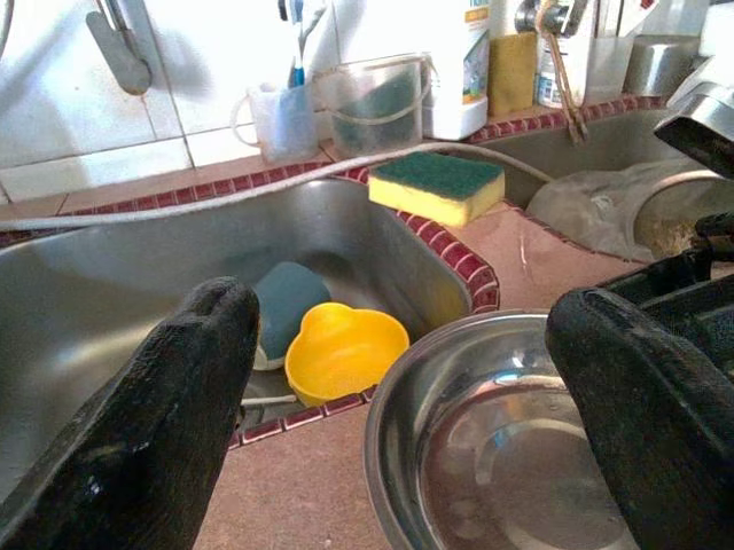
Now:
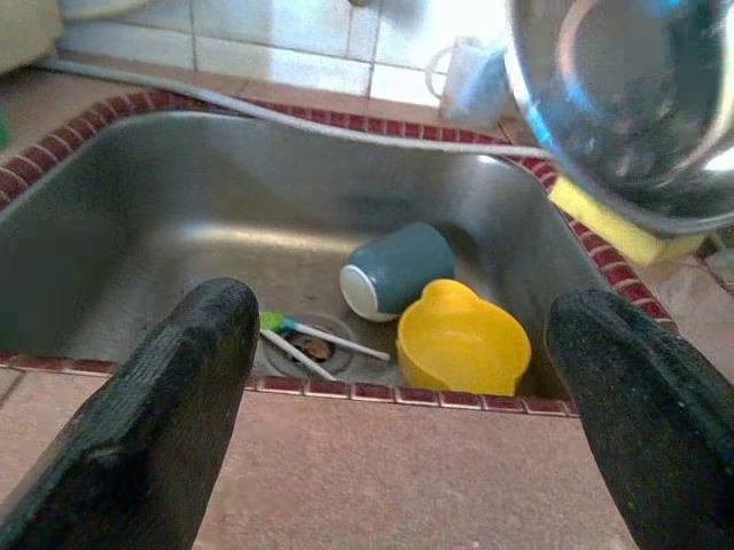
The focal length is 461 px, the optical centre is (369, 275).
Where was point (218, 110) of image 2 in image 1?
[42, 234]
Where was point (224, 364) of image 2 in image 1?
on the gripper
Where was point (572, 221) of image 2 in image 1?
[398, 211]
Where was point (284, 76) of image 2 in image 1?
[104, 177]
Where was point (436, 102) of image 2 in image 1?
[256, 150]
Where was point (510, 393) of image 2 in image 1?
hidden
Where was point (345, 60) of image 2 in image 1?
[157, 142]
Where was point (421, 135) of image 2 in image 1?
[251, 185]
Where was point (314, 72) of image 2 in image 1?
[132, 163]
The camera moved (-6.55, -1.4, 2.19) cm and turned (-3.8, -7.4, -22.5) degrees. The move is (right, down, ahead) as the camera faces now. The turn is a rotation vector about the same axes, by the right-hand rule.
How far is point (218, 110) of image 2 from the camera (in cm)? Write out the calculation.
Same point in image 1: (42, 234)
Lens distortion: small
Corrected for the turn = (42, 234) rotated by (3.8, 7.4, 22.5) degrees = (161, 104)
Parallax in x = 161 - 218 = -57 px
Pixels from centre = 161 - 369 = -208 px
Depth = (focal length * move right - pixels from centre * move ahead) / parallax = (461 * (-6.55) - (-208) * 2.19) / (-57) = (-3019.55 - (-455.52)) / (-57) = -2564.03 / (-57) = 45.0 cm
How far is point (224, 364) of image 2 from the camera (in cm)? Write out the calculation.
Same point in image 1: it moves with the camera, so can't triangulate
Depth by eye: about 8.0 cm
